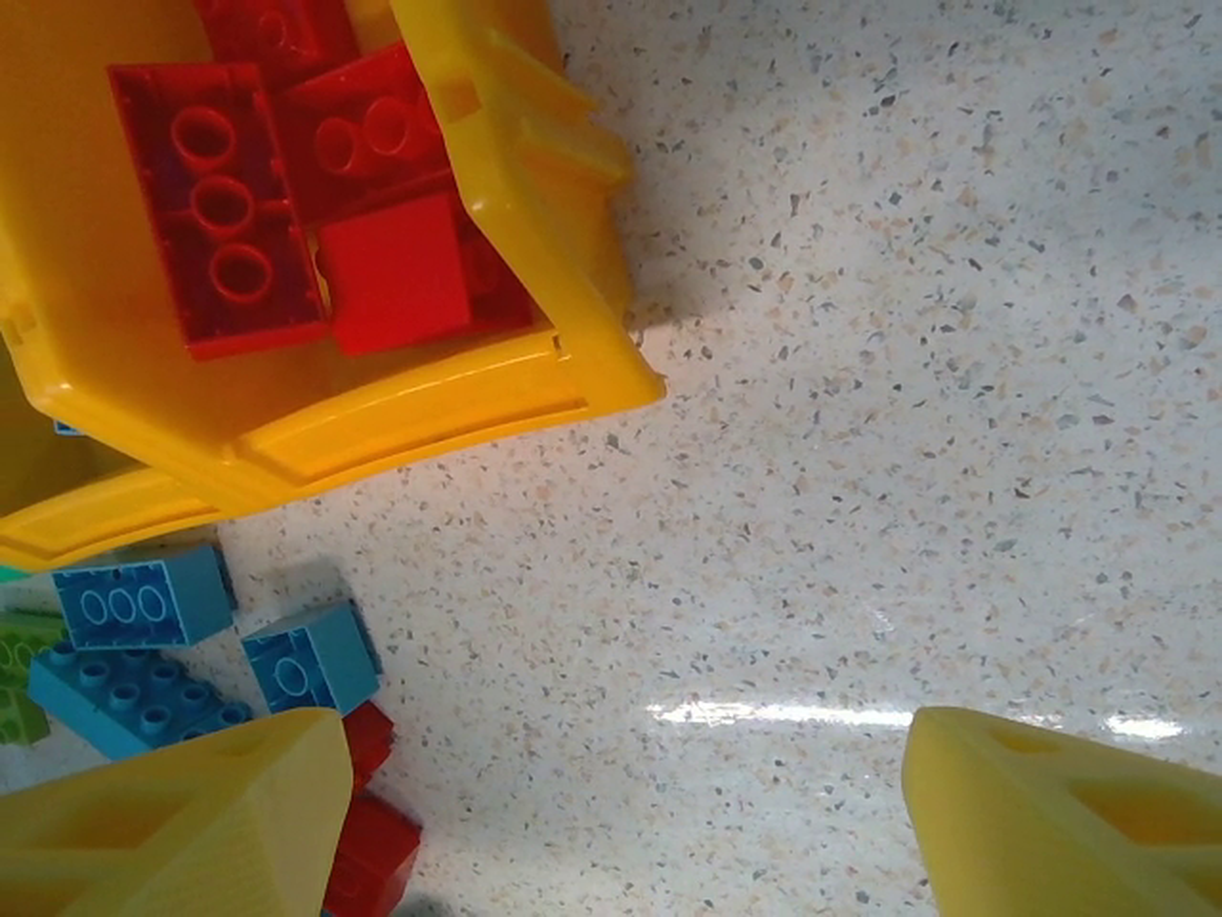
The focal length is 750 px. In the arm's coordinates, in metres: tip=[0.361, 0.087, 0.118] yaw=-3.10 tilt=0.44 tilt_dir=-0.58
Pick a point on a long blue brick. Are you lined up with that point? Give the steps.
Long blue brick: at (128, 702)
Going straight down, the gripper lands at: (773, 520)
Error right in the image: about -0.225 m
Error up in the image: about -0.083 m
Image right, in the arm's axes = (cos(yaw), sin(yaw)) = (cos(-3.10), sin(-3.10)) = (-0.999, -0.042)
Image up, in the arm's axes = (-sin(yaw), cos(yaw)) = (0.042, -0.999)
Move = error right * image right + error up * image up = -0.225 * (-0.999, -0.042) + (-0.083) * (0.042, -0.999) = (0.221, 0.092) m
Goal = tip + move = (0.361, 0.087) + (0.221, 0.092) = (0.582, 0.179) m
Distance to move = sqrt(0.221^2 + 0.092^2) = 0.239 m
Lined up (within 0.02 m)? 0.239 >= 0.02, so no
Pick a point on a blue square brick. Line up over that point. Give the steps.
Blue square brick: at (312, 660)
Going straight down, the gripper lands at: (773, 520)
Error right in the image: about -0.142 m
Error up in the image: about -0.055 m
Image right, in the arm's axes = (cos(yaw), sin(yaw)) = (cos(-3.10), sin(-3.10)) = (-0.999, -0.042)
Image up, in the arm's axes = (-sin(yaw), cos(yaw)) = (0.042, -0.999)
Move = error right * image right + error up * image up = -0.142 * (-0.999, -0.042) + (-0.055) * (0.042, -0.999) = (0.140, 0.061) m
Goal = tip + move = (0.361, 0.087) + (0.140, 0.061) = (0.501, 0.148) m
Distance to move = sqrt(0.140^2 + 0.061^2) = 0.153 m
Already lined up (within 0.02 m)? 0.153 >= 0.02, so no
